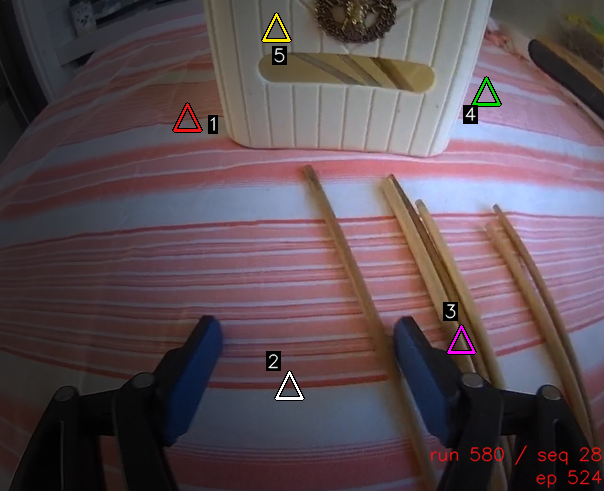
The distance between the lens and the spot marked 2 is 106mm.
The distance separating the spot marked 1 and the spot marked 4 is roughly 307mm.
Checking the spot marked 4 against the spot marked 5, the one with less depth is the spot marked 5.
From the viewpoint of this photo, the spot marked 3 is 110mm away.
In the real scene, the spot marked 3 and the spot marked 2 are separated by 76mm, point to point.
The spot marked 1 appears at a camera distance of 209mm.
